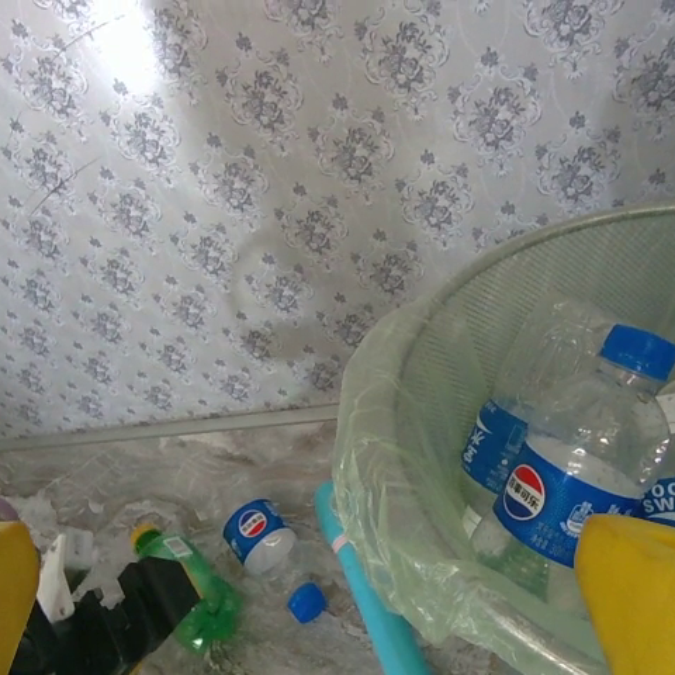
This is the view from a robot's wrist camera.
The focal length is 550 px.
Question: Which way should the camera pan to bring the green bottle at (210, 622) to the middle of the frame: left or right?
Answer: Left

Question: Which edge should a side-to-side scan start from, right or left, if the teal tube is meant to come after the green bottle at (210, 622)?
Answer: Left

